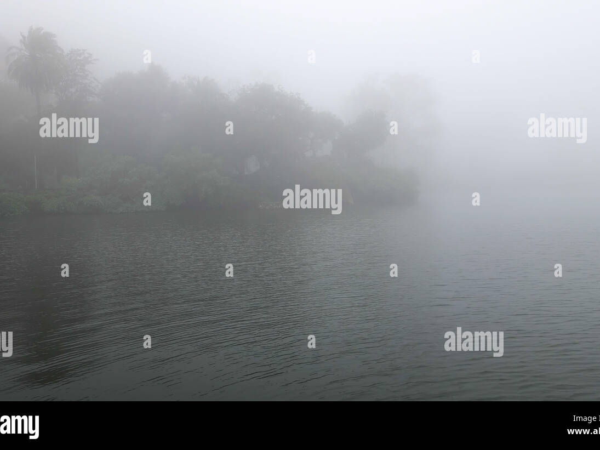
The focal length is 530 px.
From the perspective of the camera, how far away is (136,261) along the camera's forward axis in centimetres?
3743

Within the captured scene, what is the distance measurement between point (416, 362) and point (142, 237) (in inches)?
1447

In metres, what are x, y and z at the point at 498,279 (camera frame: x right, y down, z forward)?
(11.86, 3.24, 31.50)

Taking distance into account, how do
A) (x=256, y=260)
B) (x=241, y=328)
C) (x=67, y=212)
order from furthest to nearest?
(x=67, y=212) → (x=256, y=260) → (x=241, y=328)

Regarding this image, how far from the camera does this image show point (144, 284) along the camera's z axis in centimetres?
3037

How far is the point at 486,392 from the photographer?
15.9 meters

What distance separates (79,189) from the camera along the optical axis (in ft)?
259

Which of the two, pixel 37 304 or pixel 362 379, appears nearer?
pixel 362 379

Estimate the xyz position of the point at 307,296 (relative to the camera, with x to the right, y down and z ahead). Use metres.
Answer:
(0.40, 3.75, 27.79)

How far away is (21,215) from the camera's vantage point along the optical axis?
2760 inches

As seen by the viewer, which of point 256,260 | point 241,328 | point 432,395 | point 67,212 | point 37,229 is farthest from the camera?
point 67,212

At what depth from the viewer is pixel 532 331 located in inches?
848

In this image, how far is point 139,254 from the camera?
40.4 metres

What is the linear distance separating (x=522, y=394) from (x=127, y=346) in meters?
13.8

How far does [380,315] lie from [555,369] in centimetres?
843

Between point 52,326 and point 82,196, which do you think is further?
point 82,196

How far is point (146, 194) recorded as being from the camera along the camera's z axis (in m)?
75.8

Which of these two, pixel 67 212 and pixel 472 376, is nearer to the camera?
pixel 472 376

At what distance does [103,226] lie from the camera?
5936 cm

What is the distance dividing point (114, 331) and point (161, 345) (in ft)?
9.25

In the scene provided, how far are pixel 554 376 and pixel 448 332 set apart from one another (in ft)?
17.1

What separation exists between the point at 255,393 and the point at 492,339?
10.0 meters

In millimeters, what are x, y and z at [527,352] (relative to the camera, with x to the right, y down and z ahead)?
(8242, 4629, 19126)
